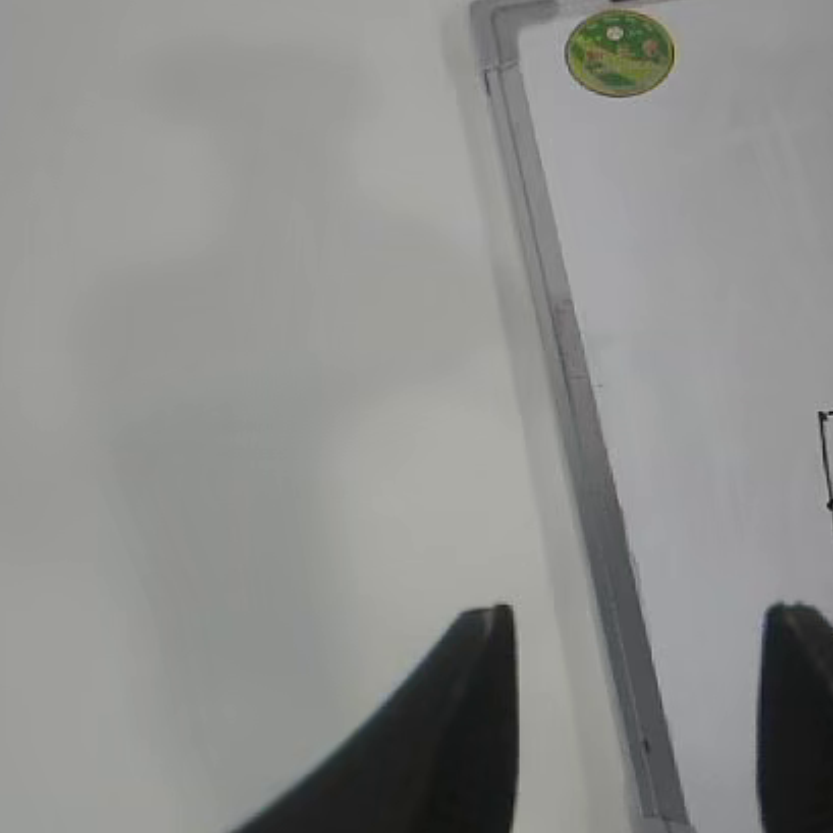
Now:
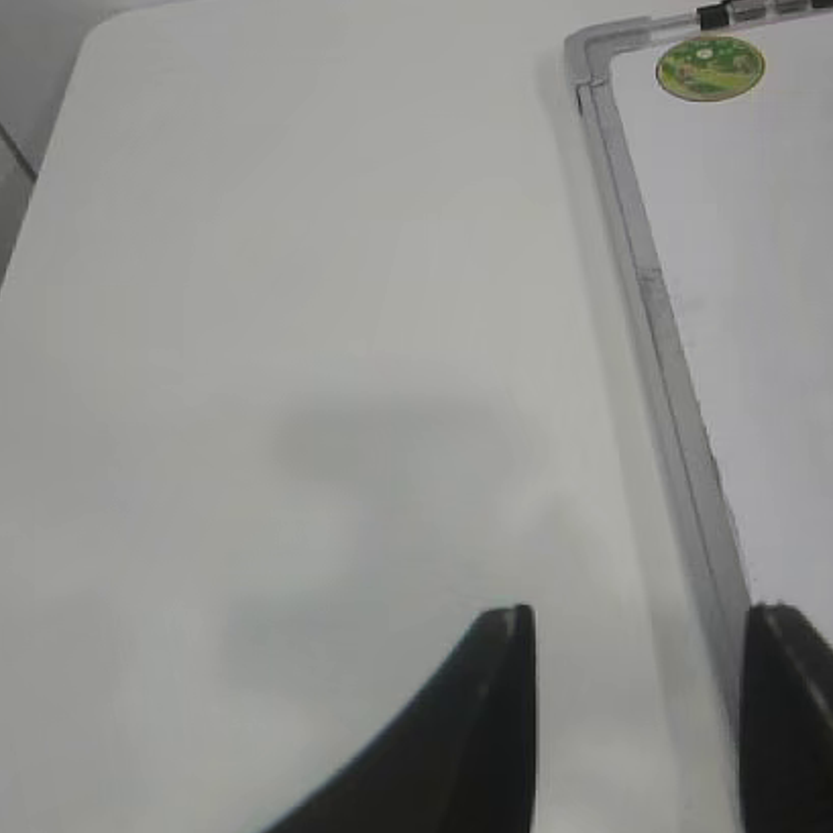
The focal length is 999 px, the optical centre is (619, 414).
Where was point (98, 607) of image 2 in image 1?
[50, 648]
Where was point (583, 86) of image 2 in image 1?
[491, 71]
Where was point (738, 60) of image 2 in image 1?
[647, 44]
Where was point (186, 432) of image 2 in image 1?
[111, 462]
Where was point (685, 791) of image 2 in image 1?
[588, 815]
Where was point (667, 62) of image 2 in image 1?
[576, 41]
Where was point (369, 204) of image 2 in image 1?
[273, 197]
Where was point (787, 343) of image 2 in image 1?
[685, 385]
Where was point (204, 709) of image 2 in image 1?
[164, 747]
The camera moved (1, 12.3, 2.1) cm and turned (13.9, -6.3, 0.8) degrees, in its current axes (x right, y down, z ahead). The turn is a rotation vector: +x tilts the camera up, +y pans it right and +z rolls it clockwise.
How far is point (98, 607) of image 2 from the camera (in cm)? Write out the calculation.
Same point in image 1: (50, 648)
Lens distortion: small
Without the rotation = (50, 648) rotated by (-13.9, 6.3, -0.8) degrees = (149, 910)
Disparity in y = 910 - 607 = 303 px
Pixels from centre = 910 - 414 = 496 px
Depth = (focal length * move down - pixels from centre * move ahead) / disparity = (999 * 12.3 - 496 * 2.1) / 303 = (12287.7 - 1041.6) / 303 = 11246.1 / 303 = 37.1 cm
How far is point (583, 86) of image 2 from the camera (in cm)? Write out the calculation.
Same point in image 1: (491, 71)
Lens distortion: small
Without the rotation = (491, 71) rotated by (-13.9, 6.3, -0.8) degrees = (603, 328)
Disparity in y = 328 - 86 = 242 px
Pixels from centre = 328 - 414 = -86 px
Depth = (focal length * move down - pixels from centre * move ahead) / disparity = (999 * 12.3 - (-86) * 2.1) / 242 = (12287.7 - (-180.6)) / 242 = 12468.3 / 242 = 51.5 cm
